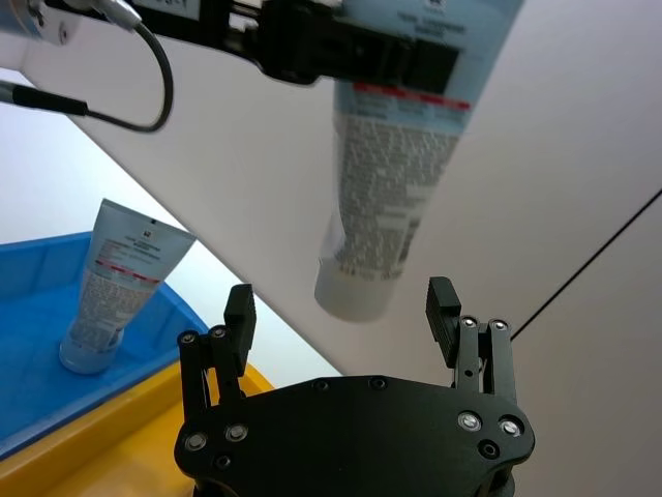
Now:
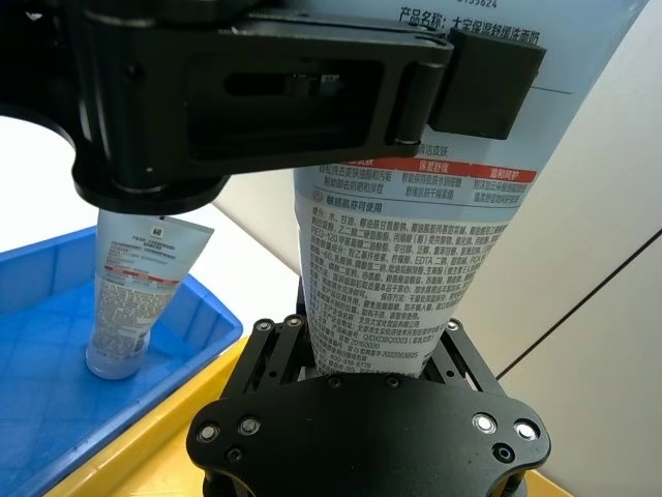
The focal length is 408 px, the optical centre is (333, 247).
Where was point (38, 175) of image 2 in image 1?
[31, 184]
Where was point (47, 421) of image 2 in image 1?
[15, 406]
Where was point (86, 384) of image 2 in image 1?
[56, 376]
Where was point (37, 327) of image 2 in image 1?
[15, 320]
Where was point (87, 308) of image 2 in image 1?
[64, 307]
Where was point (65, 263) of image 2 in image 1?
[50, 263]
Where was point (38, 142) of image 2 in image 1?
[34, 155]
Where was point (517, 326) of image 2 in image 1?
hidden
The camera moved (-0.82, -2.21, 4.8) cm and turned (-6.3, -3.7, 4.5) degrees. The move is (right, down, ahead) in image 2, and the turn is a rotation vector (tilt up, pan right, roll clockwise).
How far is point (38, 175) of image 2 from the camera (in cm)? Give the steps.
Match in image 1: (31, 184)
Lens distortion: small
Without the rotation = (31, 184) rotated by (6.3, 3.7, -4.5) degrees = (59, 164)
Parallax in x = 59 − 38 = 21 px
Pixels from centre = 59 − 333 = -274 px
Depth = (focal length × move right − pixels from centre × move ahead) / parallax = (408 × (-0.82) − (-274) × 4.8) / 21 = (-334.56 − (-1315.2)) / 21 = 980.64 / 21 = 46.7 cm
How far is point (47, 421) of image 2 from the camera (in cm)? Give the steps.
Match in image 1: (15, 406)
Lens distortion: small
Without the rotation = (15, 406) rotated by (6.3, 3.7, -4.5) degrees = (76, 372)
Parallax in y = 372 − 421 = -49 px
Pixels from centre = 372 − 247 = 125 px
Depth = (focal length × move down − pixels from centre × move ahead) / parallax = (408 × (-2.21) − 125 × 4.8) / (-49) = (-901.68 − 600) / (-49) = -1501.68 / (-49) = 30.6 cm
